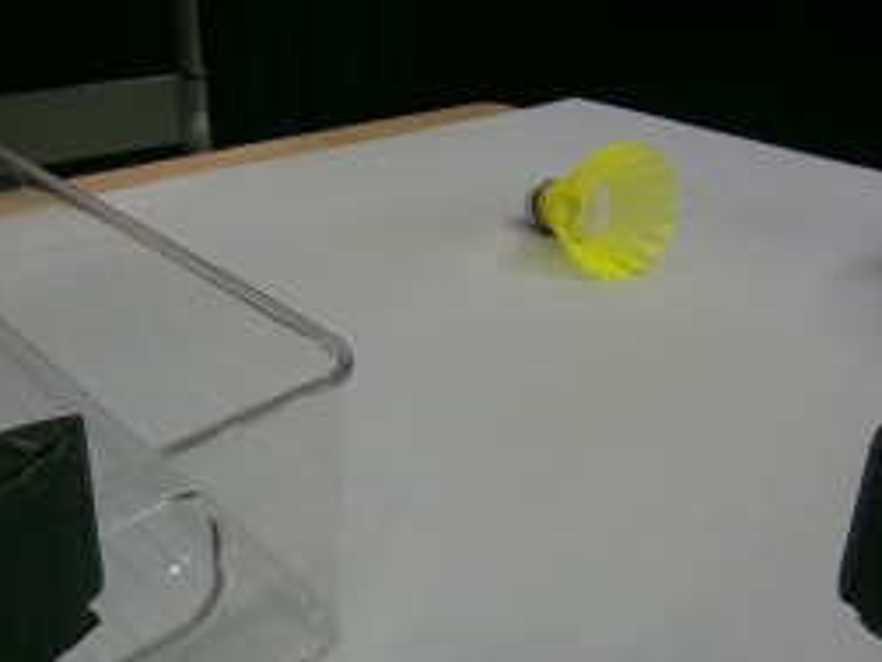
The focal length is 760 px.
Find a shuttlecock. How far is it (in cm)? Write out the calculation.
Location: (607, 204)
Opposite edges: (567, 252), (663, 155)
Apparent size = √((663 − 567)² + (252 − 155)²) = 136 px
Real size ≈ 6.5 cm
Depth = focal length × real size ÷ apparent size = 760 × 6.5 ÷ 136 = 36.3 cm
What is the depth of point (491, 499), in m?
0.231
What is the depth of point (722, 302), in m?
0.353
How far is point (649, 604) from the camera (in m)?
0.201
